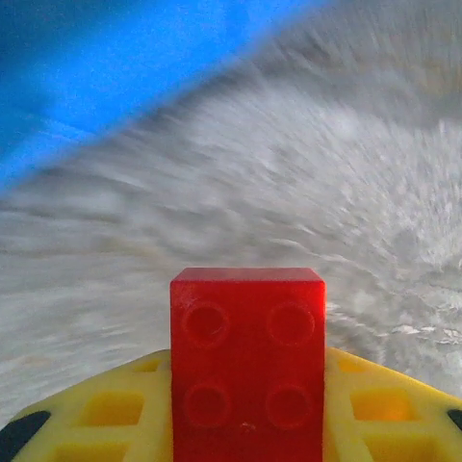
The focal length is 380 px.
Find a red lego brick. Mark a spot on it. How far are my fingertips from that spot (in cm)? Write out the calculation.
Where the fingertips would meet: pixel (244, 373), depth ~ 9.3 cm
Red lego brick: pixel (248, 326), depth ~ 7.4 cm
Forward = object depth - fingertip depth = 7.4 - 9.3 = -1.9 cm
Right of the fingertips ~ 0.0 cm
Down from the fingertips ~ -1.6 cm
Straight-line distance = sqrt(forward**2 + right**2 + down**2) = sqrt((-1.9)**2 + 0.0**2 + (-1.6)**2) = 2.5 cm
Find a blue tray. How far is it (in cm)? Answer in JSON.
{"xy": [30, 77], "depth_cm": 16.2}
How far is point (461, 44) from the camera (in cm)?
15.5
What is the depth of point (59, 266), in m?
0.16
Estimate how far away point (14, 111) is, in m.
0.16
